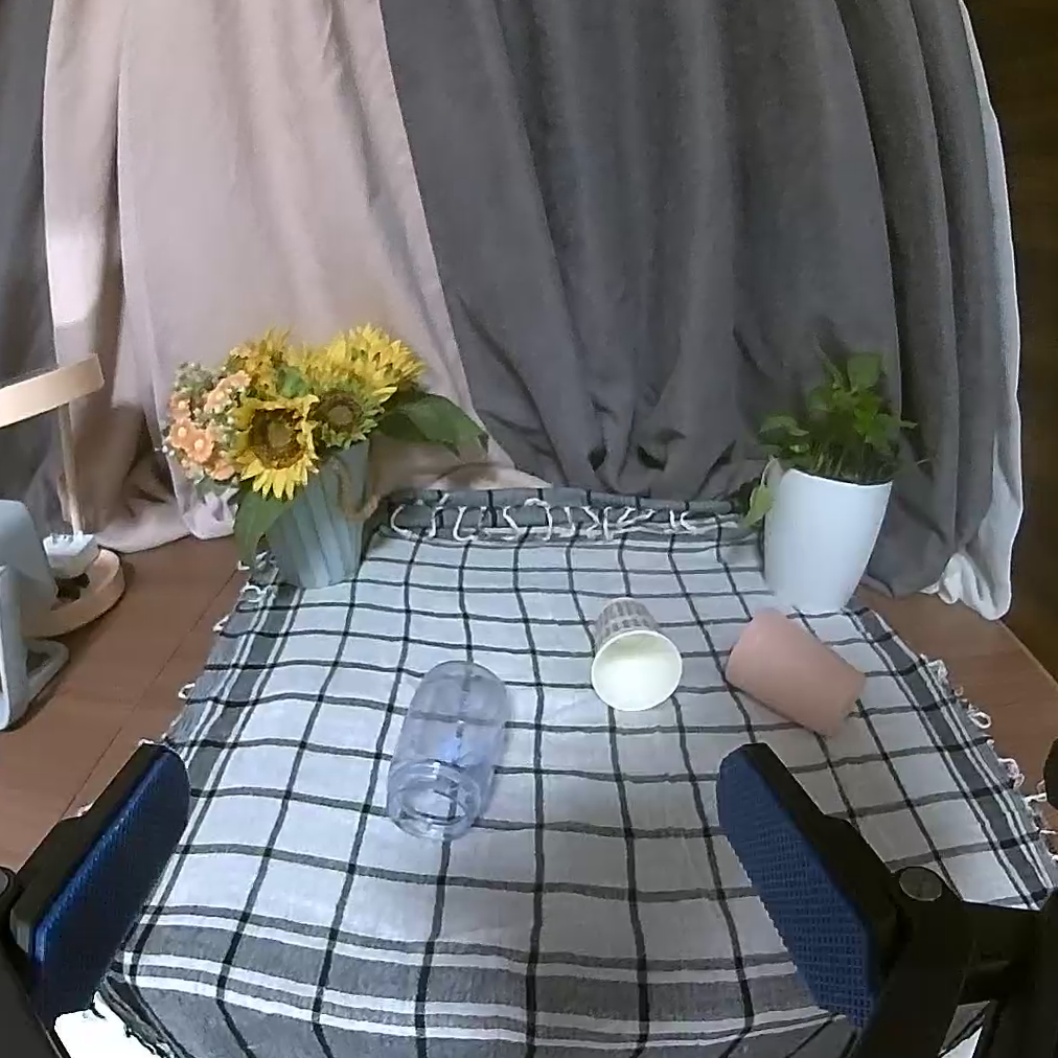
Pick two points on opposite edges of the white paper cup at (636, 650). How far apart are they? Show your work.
Physical size ≈ 6.9 cm
Opposite edges: (591, 684), (662, 632)
Apparent size = sqrt((662 - 591)^2 + (684 - 632)^2) = 88 px
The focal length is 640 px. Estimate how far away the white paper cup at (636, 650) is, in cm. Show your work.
Depth = focal length * physical size / apparent size = 640 * 6.9 / 88 = 50.2 cm
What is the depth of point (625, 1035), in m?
0.263
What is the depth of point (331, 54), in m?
0.514
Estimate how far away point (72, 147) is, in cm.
55.9
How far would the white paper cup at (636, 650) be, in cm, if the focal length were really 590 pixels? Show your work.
Depth = focal length * physical size / apparent size = 590 * 6.9 / 88 = 46.3 cm
